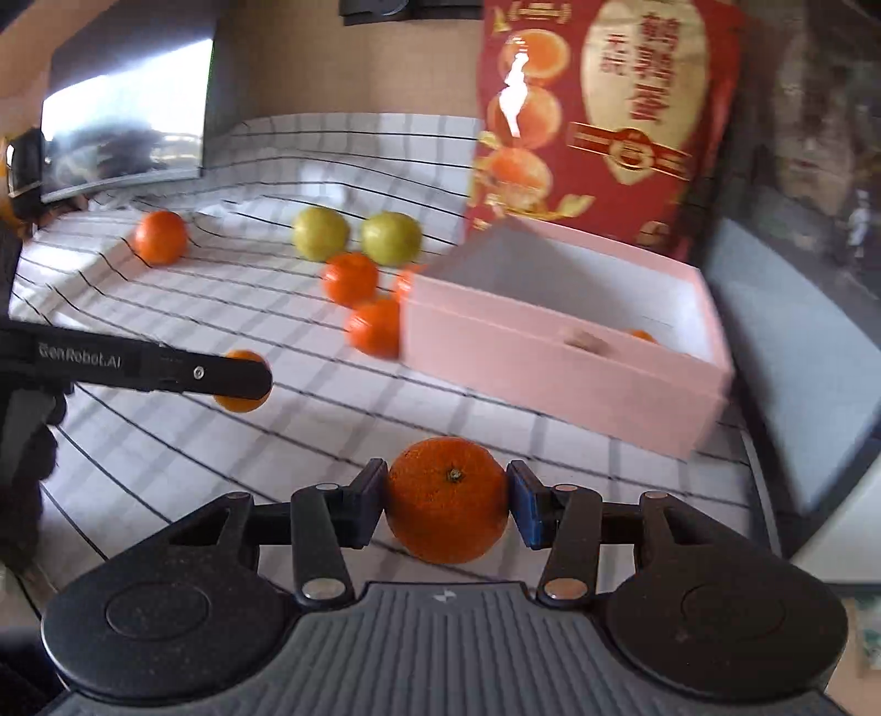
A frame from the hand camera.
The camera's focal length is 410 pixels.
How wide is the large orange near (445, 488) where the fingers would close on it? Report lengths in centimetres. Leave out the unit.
3.6
